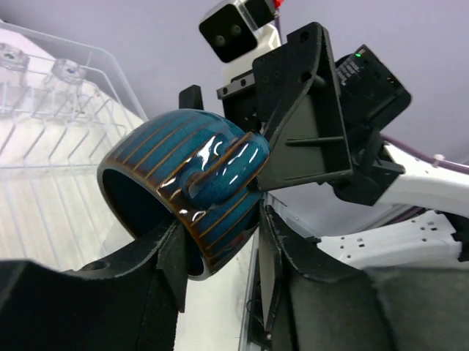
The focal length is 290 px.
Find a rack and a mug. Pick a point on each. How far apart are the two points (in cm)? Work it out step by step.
Rack: pixel (57, 131), depth ≈ 48.3 cm
Mug: pixel (186, 166), depth ≈ 11.6 cm
Gap across the image ≈ 29.8 cm
Depth gap = 48.3 − 11.6 = 36.7 cm
Distance = √(gap across the image² + depth gap²) = √(29.8² + 36.7²) = 47.3 cm
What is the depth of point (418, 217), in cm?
43.6
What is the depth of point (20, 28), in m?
0.578
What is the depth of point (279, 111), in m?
0.157
